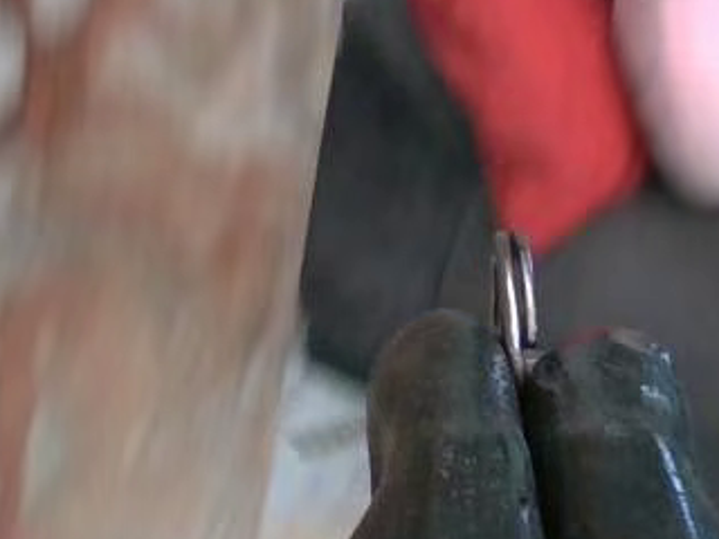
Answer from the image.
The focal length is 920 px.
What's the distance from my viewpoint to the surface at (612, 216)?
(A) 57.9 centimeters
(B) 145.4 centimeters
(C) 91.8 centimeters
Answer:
C
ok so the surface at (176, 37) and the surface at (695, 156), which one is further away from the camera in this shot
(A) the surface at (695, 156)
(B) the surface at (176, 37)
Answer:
A
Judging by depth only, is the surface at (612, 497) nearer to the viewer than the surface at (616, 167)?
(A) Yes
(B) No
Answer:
A
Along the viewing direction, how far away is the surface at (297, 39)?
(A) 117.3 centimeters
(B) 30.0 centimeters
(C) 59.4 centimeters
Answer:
B
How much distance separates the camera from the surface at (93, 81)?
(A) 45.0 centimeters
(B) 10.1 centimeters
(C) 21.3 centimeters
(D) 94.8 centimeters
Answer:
C
